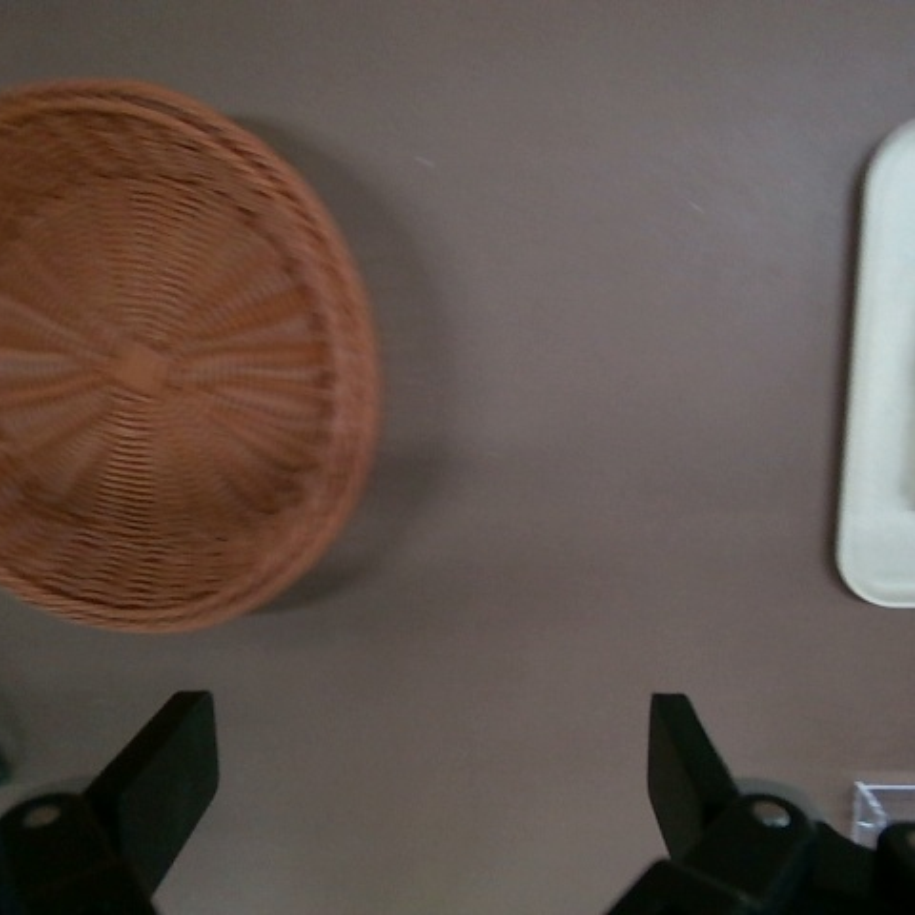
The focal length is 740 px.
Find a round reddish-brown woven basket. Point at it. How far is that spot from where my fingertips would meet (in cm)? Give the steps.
Where the fingertips would meet: at (438, 704), depth ≈ 16.3 cm
Round reddish-brown woven basket: at (130, 353), depth ≈ 43.2 cm
Forward = object depth - fingertip depth = 43.2 - 16.3 = 26.9 cm
Right of the fingertips ≈ -20.1 cm
Down from the fingertips ≈ -11.9 cm
Distance = sqrt(forward^2 + right^2 + down^2) = sqrt(26.9^2 + (-20.1)^2 + (-11.9)^2) = 35.6 cm
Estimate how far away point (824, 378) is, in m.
0.409
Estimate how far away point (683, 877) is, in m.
0.085
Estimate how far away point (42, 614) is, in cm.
48.7
